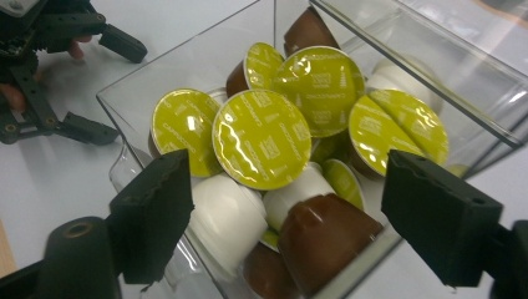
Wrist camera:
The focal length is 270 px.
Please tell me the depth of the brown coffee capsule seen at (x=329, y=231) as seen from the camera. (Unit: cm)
10.9 cm
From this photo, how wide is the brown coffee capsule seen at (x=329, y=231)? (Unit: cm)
4.0 cm
